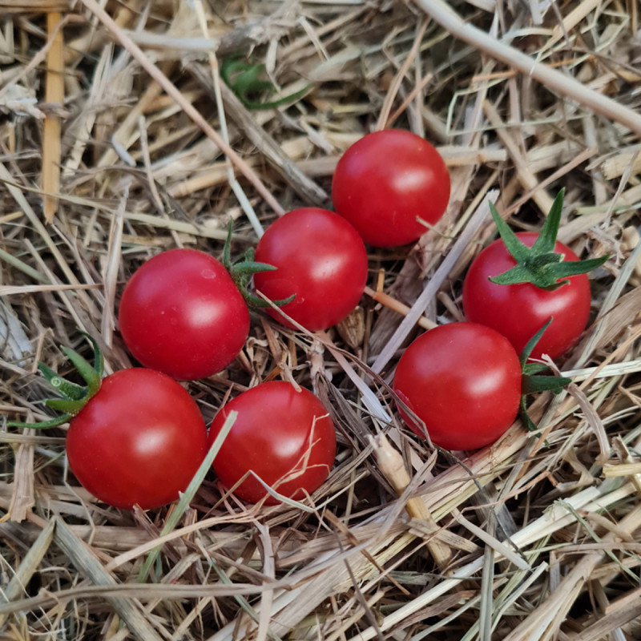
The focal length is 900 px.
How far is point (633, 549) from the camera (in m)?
0.162
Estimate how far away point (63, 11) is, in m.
0.198
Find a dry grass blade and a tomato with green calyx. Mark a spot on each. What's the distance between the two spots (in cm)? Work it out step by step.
Dry grass blade: at (54, 115), depth ≈ 19.2 cm
Tomato with green calyx: at (129, 433), depth ≈ 15.5 cm
Gap in the image plane ≈ 6.7 cm
Depth gap = 19.2 - 15.5 = 3.7 cm
Straight-line distance = √(gap in the image plane² + depth gap²) = √(6.7² + 3.7²) = 7.7 cm
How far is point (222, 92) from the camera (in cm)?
20.0
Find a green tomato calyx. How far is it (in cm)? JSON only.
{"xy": [540, 254], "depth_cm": 16.8}
